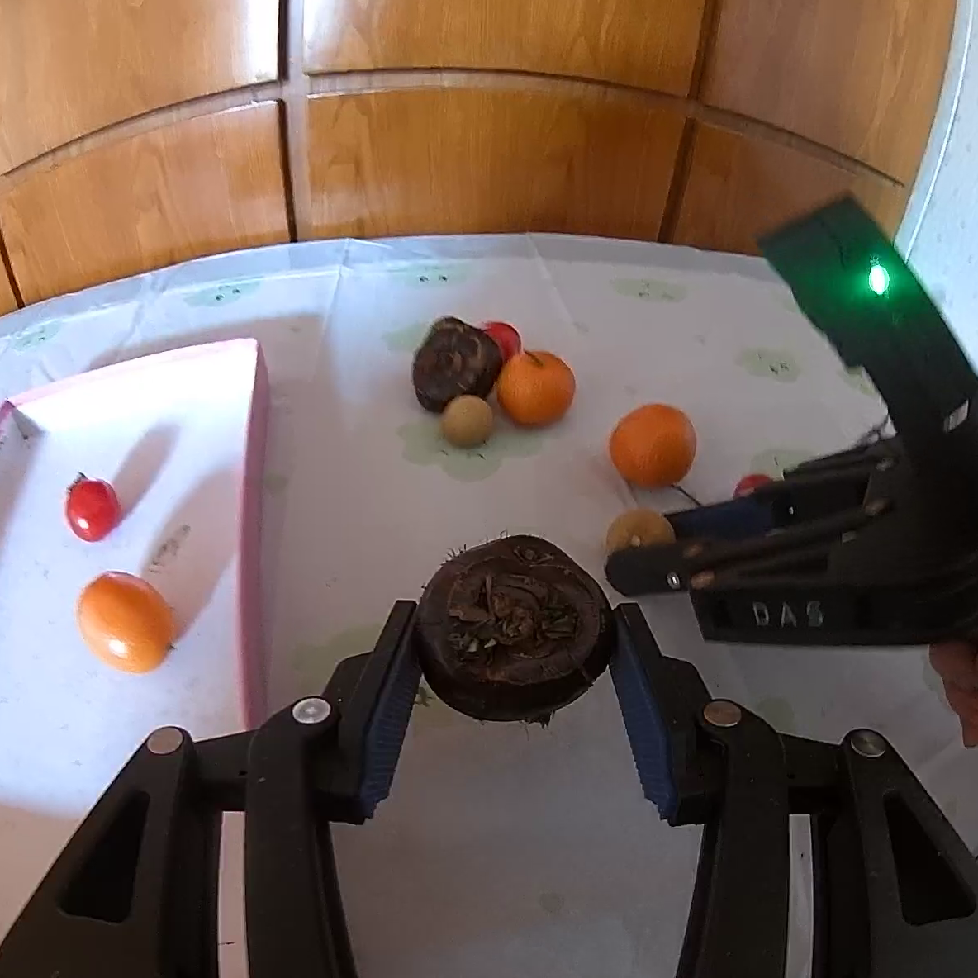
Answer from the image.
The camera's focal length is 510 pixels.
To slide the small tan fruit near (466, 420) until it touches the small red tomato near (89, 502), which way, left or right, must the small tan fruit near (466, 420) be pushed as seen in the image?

left

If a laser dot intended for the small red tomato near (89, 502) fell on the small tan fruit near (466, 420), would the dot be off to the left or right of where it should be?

right

